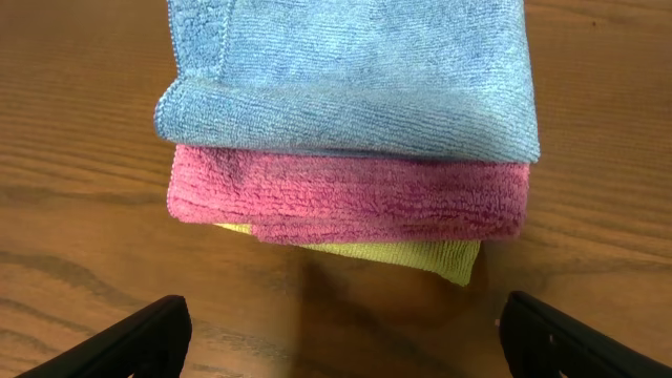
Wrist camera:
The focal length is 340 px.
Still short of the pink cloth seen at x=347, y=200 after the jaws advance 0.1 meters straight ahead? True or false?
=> False.
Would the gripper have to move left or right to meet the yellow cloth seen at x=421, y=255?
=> Right.
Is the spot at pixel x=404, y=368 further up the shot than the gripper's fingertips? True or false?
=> False.
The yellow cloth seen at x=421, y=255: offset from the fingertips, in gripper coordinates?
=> Right by 0.041 meters; down by 0.029 meters; forward by 0.064 meters.
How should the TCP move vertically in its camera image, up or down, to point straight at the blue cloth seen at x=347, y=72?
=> Up.
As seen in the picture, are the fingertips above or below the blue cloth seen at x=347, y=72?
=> Below.
